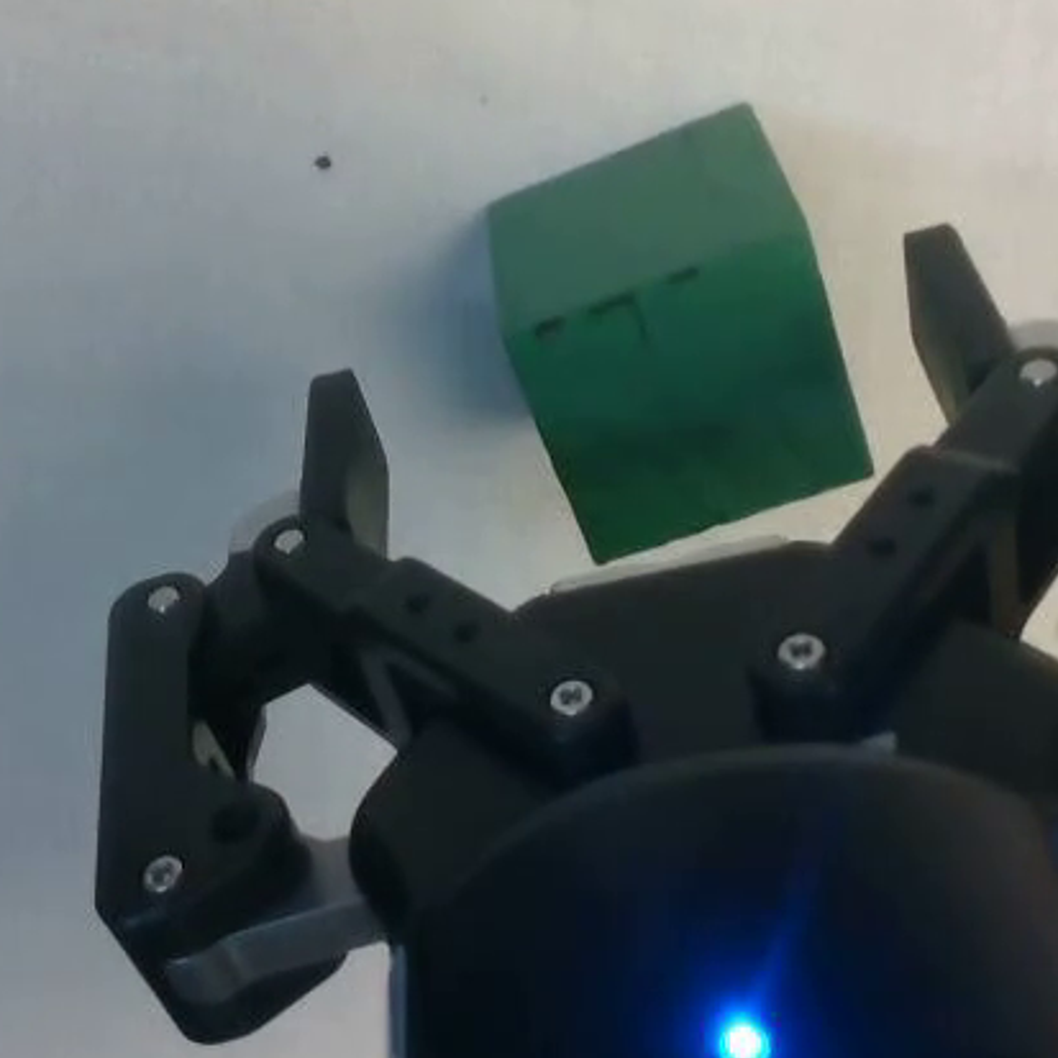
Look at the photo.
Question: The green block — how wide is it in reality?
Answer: approx. 0.046 metres

